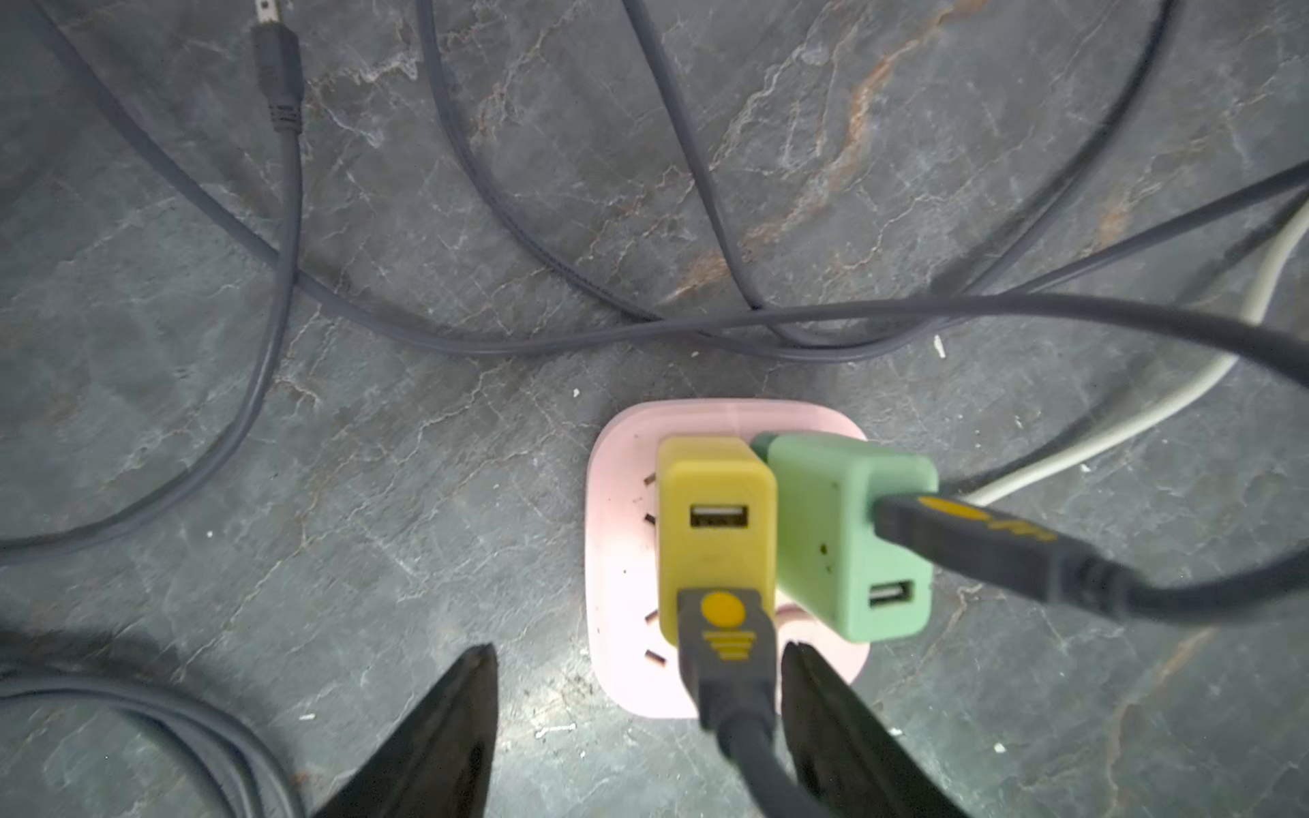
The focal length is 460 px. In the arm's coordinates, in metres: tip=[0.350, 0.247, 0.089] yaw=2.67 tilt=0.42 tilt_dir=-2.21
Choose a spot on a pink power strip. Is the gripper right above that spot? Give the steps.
Pink power strip: at (634, 657)
Going straight down, the gripper lands at: (632, 570)
Gap right in the picture ≈ 0.001 m
Gap up in the picture ≈ -0.026 m
Picture right, in the arm's axes = (cos(yaw), sin(yaw)) = (cos(2.67), sin(2.67)) = (-0.891, 0.454)
Picture up, in the arm's axes = (-sin(yaw), cos(yaw)) = (-0.454, -0.891)
Move = gap right * picture right + gap up * picture up = 0.001 * (-0.891, 0.454) + (-0.026) * (-0.454, -0.891) = (0.011, 0.024) m
Goal = tip + move = (0.350, 0.247) + (0.011, 0.024) = (0.361, 0.271) m
Length of the move = sqrt(0.011^2 + 0.024^2) = 0.026 m
Lined up (within 0.02 m)? 0.026 >= 0.02, so no
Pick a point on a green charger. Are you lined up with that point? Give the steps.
Green charger: at (852, 577)
Going straight down, the gripper lands at: (632, 570)
Gap right in the picture ≈ 0.047 m
Gap up in the picture ≈ 0.016 m
Picture right, in the arm's axes = (cos(yaw), sin(yaw)) = (cos(2.67), sin(2.67)) = (-0.891, 0.454)
Picture up, in the arm's axes = (-sin(yaw), cos(yaw)) = (-0.454, -0.891)
Move = gap right * picture right + gap up * picture up = 0.047 * (-0.891, 0.454) + 0.016 * (-0.454, -0.891) = (-0.049, 0.007) m
Goal = tip + move = (0.350, 0.247) + (-0.049, 0.007) = (0.301, 0.254) m
Length of the move = sqrt((-0.049)^2 + 0.007^2) = 0.049 m
Lined up (within 0.02 m)? 0.049 >= 0.02, so no
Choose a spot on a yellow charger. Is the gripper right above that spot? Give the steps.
Yellow charger: at (716, 481)
Going straight down, the gripper lands at: (632, 570)
Gap right in the picture ≈ 0.015 m
Gap up in the picture ≈ 0.036 m
Picture right, in the arm's axes = (cos(yaw), sin(yaw)) = (cos(2.67), sin(2.67)) = (-0.891, 0.454)
Picture up, in the arm's axes = (-sin(yaw), cos(yaw)) = (-0.454, -0.891)
Move = gap right * picture right + gap up * picture up = 0.015 * (-0.891, 0.454) + 0.036 * (-0.454, -0.891) = (-0.030, -0.025) m
Goal = tip + move = (0.350, 0.247) + (-0.030, -0.025) = (0.320, 0.222) m
Length of the move = sqrt((-0.030)^2 + (-0.025)^2) = 0.039 m
Lined up (within 0.02 m)? 0.039 >= 0.02, so no
